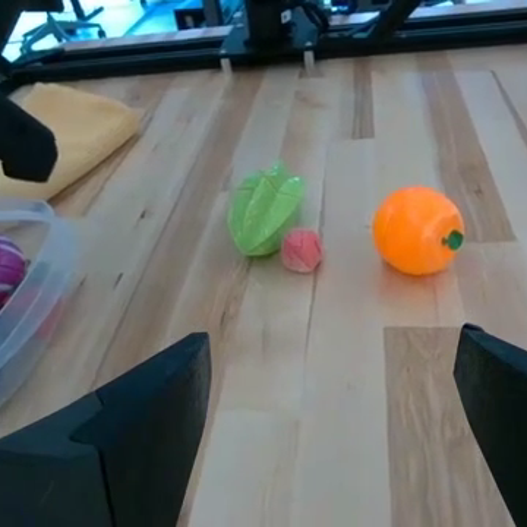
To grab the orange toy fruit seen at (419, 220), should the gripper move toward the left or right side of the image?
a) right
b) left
a
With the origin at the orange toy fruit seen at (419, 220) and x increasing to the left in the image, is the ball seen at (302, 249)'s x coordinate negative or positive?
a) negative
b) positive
b
